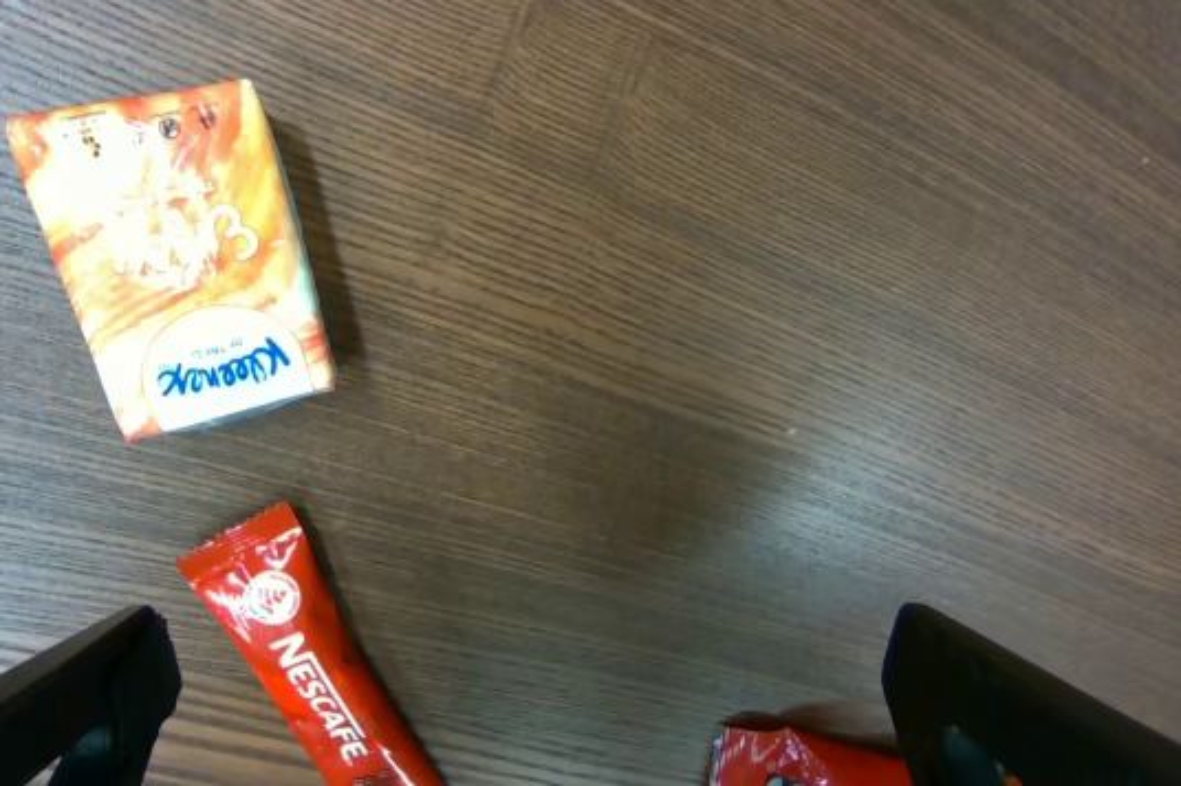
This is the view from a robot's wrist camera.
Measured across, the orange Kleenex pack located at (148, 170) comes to 5.2 centimeters.
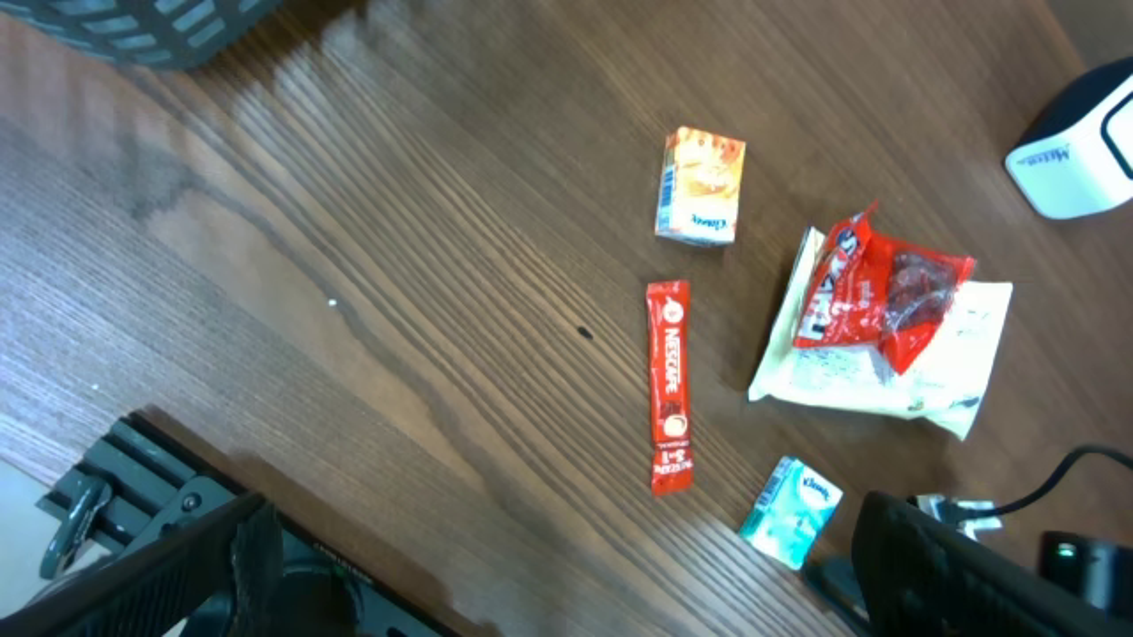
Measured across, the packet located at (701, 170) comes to 5.2 centimeters.
